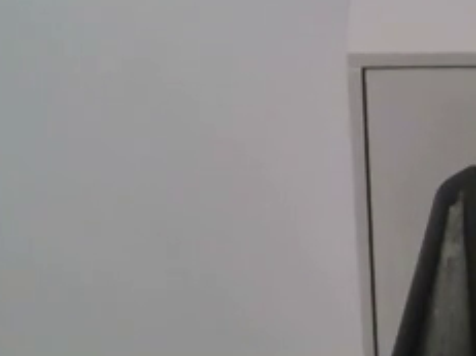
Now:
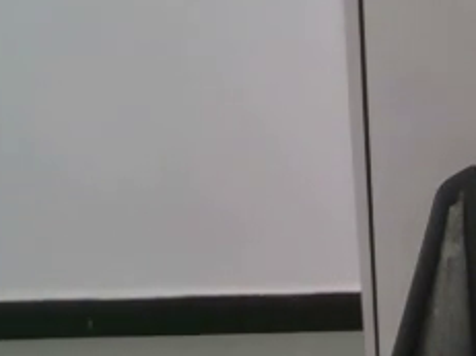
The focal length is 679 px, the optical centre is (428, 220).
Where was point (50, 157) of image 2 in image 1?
[97, 287]
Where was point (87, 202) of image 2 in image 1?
[128, 321]
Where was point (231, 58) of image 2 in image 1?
[256, 214]
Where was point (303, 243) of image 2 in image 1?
[315, 350]
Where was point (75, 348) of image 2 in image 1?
out of view
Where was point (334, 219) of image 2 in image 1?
[342, 331]
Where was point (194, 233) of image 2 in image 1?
[220, 343]
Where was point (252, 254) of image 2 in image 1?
out of view
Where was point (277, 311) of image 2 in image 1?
out of view
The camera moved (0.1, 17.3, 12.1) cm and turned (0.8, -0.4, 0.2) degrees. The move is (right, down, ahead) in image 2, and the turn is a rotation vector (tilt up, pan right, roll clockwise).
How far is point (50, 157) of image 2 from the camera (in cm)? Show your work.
Same point in image 1: (97, 287)
Lens distortion: small
Without the rotation = (97, 287) rotated by (-0.8, 0.4, -0.2) degrees = (103, 297)
Disparity in y = 297 - 157 = 140 px
Pixels from centre = 297 - 220 = 77 px
Depth = (focal length * move down - pixels from centre * move ahead) / disparity = (679 * 17.3 - 77 * 12.1) / 140 = (11746.7 - 931.7) / 140 = 10815 / 140 = 77.2 cm
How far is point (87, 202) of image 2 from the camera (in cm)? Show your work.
Same point in image 1: (128, 321)
Lens distortion: small
Without the rotation = (128, 321) rotated by (-0.8, 0.4, -0.2) degrees = (133, 331)
Disparity in y = 331 - 202 = 129 px
Pixels from centre = 331 - 220 = 111 px
Depth = (focal length * move down - pixels from centre * move ahead) / disparity = (679 * 17.3 - 111 * 12.1) / 129 = (11746.7 - 1343.1) / 129 = 10403.6 / 129 = 80.6 cm
